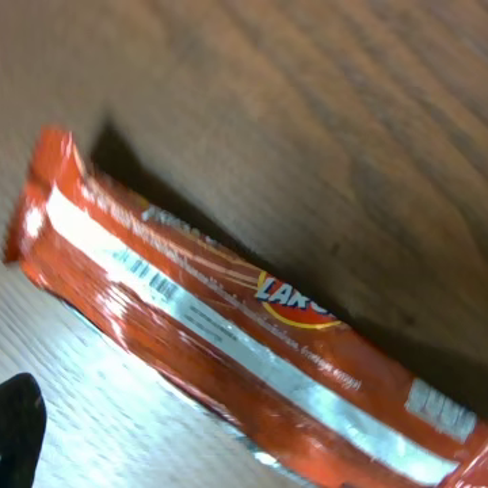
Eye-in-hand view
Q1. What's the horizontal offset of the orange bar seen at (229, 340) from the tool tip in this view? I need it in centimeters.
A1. 0.7 cm to the left

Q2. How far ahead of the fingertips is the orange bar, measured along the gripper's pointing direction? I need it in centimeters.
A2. roughly 3.9 cm

